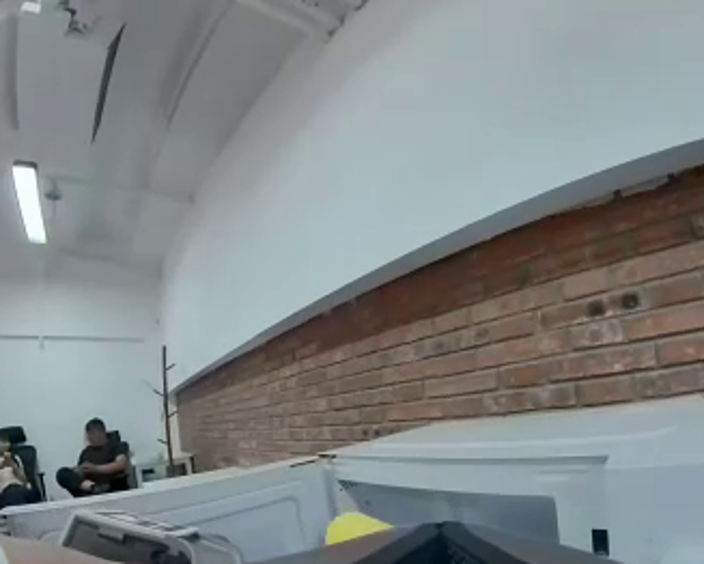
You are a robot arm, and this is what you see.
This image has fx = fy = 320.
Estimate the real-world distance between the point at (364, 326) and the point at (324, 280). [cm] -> 20.5
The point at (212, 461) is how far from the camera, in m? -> 2.540
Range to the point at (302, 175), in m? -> 1.390
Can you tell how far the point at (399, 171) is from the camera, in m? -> 0.921
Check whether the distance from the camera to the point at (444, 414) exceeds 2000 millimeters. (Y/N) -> N
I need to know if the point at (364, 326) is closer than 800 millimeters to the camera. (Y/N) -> N
